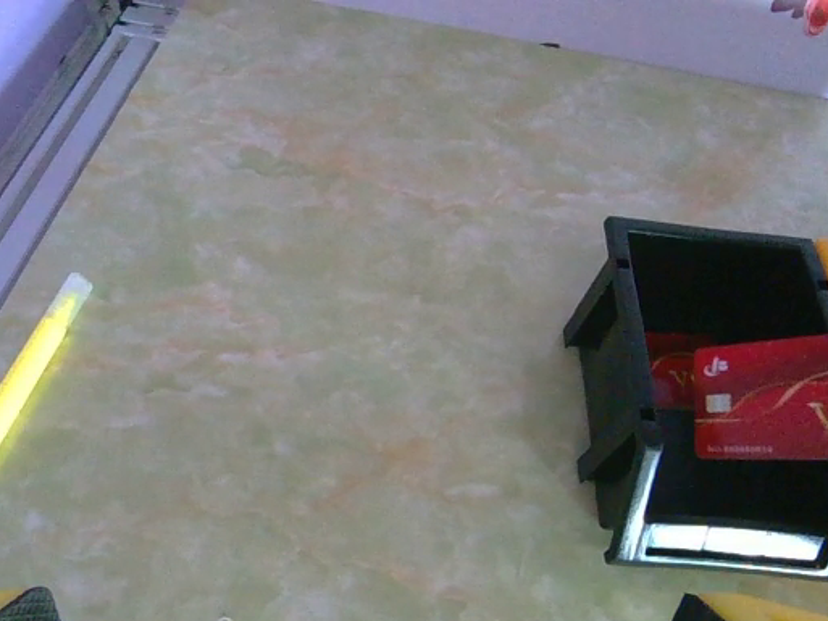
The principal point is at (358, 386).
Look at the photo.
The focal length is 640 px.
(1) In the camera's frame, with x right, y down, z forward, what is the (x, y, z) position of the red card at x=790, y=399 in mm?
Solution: (190, 6, 277)
